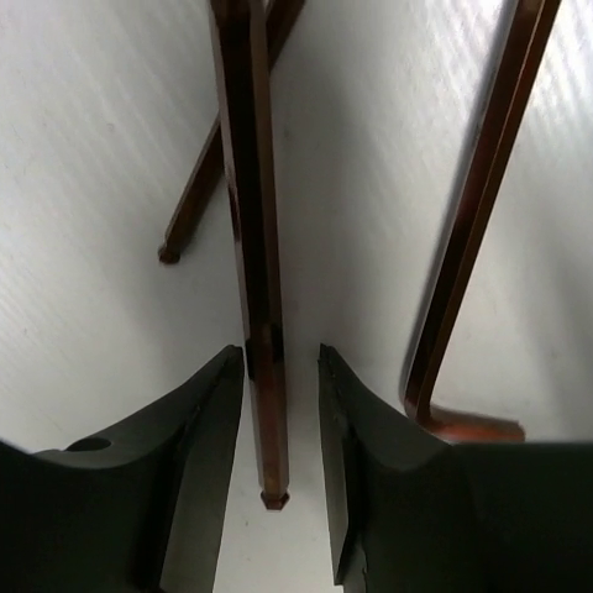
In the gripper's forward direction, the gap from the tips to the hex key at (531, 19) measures 2.2 cm.
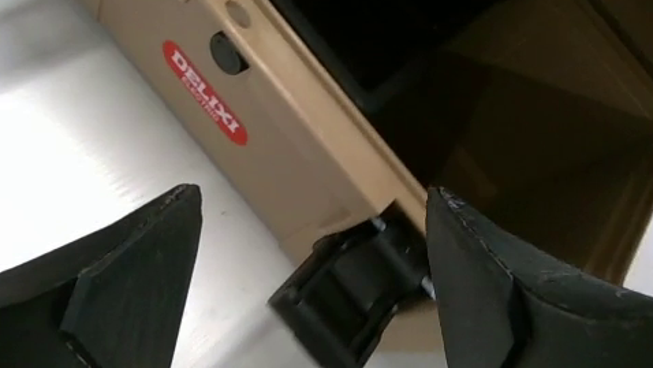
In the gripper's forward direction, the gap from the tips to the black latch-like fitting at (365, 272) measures 2.2 cm.
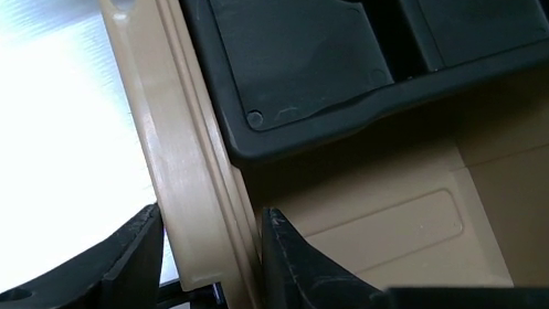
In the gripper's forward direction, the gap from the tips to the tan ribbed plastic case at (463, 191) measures 9.3 cm.
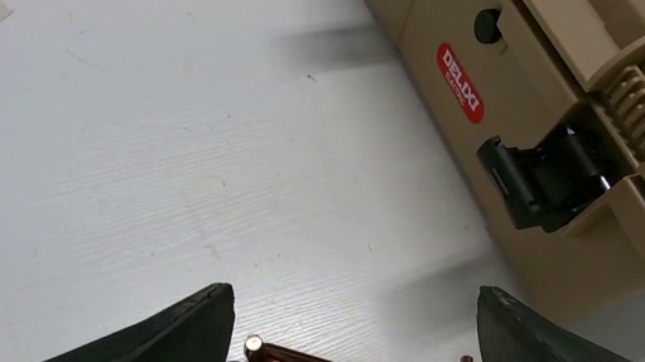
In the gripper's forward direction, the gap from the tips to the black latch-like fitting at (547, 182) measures 13.2 cm.
